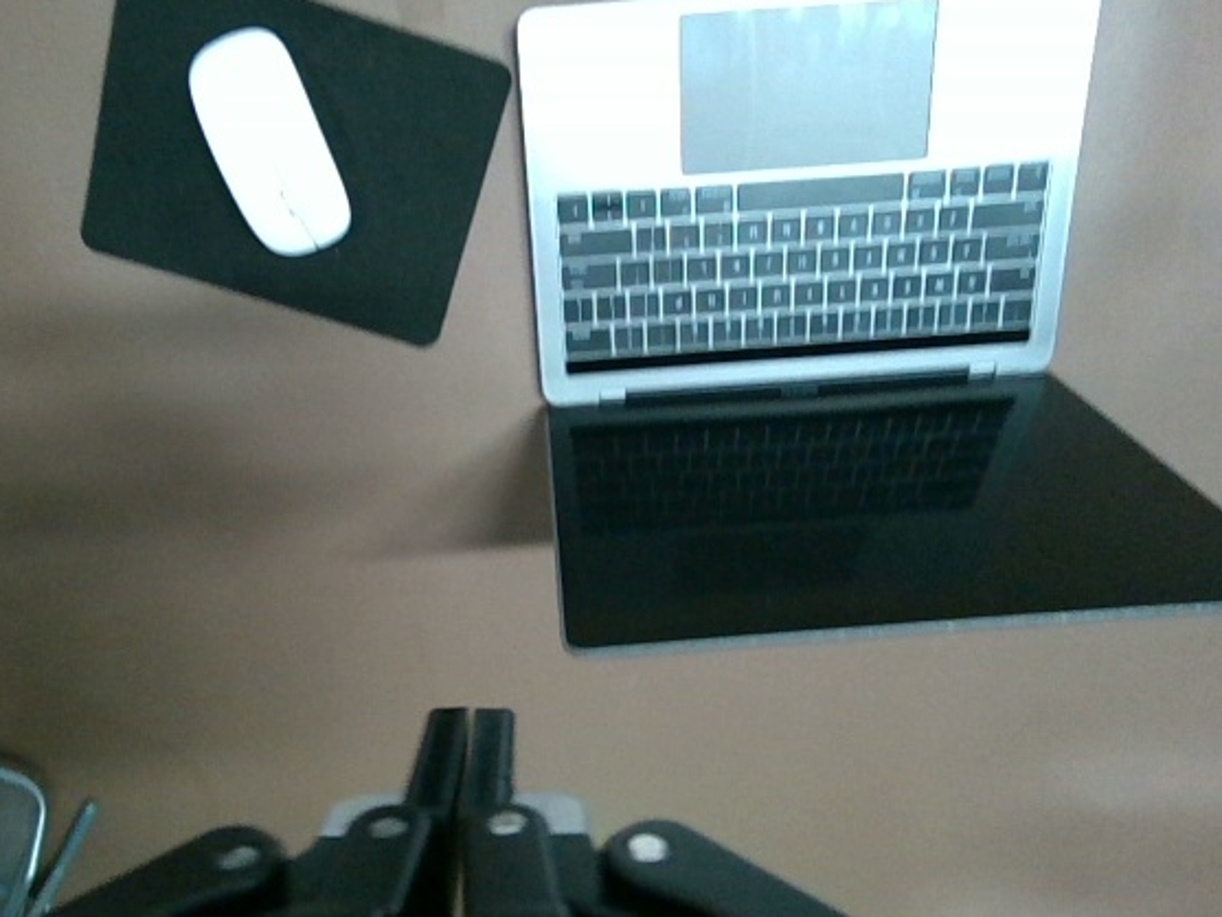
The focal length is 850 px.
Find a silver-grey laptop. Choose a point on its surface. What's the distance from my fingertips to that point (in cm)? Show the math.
Where the fingertips would meet: pixel (473, 758), depth ≈ 16.4 cm
Silver-grey laptop: pixel (795, 191), depth ≈ 46.4 cm
Ahead = object depth − fingertip depth = 46.4 − 16.4 = 30.0 cm
Right of the fingertips ≈ 15.7 cm
Down from the fingertips ≈ -19.7 cm
Distance = √(ahead² + right² + down²) = √(30.0² + 15.7² + (-19.7)²) = 39.2 cm
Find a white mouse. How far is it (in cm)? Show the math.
Pixel: (253, 110)
Edges: (219, 164), (318, 123)
Size in the image = √((318 − 219)² + (164 − 123)²) = 107 px
Physical size ≈ 5.6 cm
Distance from the camera = focal length × physical size ÷ size in the image = 850 × 5.6 ÷ 107 = 44.5 cm
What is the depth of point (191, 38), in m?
0.438
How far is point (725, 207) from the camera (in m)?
0.466
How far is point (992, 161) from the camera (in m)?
0.460
